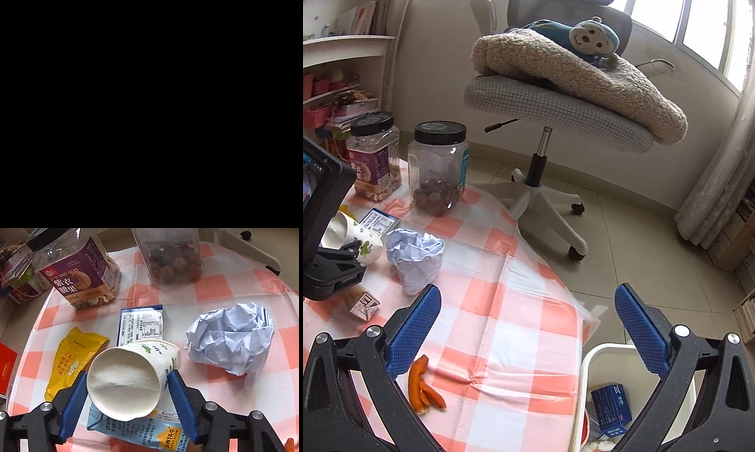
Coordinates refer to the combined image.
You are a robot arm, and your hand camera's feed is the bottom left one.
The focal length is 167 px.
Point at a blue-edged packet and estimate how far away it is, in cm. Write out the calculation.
Pixel: (141, 324)
Endpoints: (118, 327), (163, 323)
Apparent span = sqrt((163 - 118)^2 + (327 - 323)^2) = 45 px
Real span: about 5.6 cm
Distance from the camera = focal length * real span / apparent span = 167 * 5.6 / 45 = 20.8 cm
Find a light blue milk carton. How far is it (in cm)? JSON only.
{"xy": [141, 432], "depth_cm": 11.1}
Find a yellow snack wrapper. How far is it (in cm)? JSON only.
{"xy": [73, 362], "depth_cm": 23.8}
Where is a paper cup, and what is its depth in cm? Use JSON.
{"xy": [132, 378], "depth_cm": 11.0}
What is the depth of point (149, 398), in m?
0.105
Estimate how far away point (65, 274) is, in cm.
22.7
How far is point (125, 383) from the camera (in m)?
0.111
